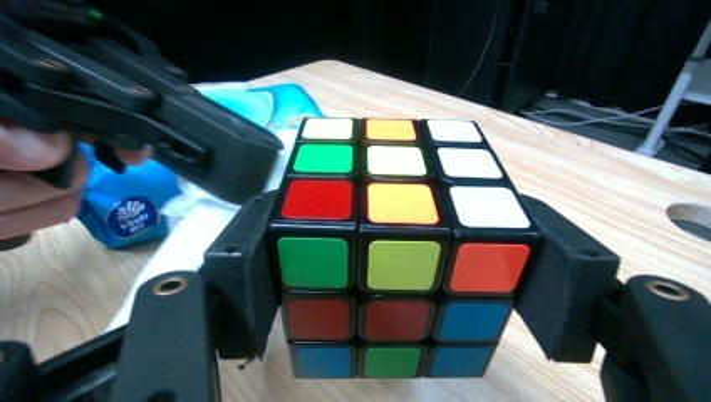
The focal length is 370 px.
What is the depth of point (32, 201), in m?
0.148
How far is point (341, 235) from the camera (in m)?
0.066
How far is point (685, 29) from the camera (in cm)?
147.3
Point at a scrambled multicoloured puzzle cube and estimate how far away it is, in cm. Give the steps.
Pixel: (403, 238)
Endpoints: (270, 247), (534, 247)
Span in pixels = 534 − 270 = 264 px
Real span ≈ 4.9 cm
Distance = focal length × real span / span in pixels = 370 × 4.9 / 264 = 6.9 cm
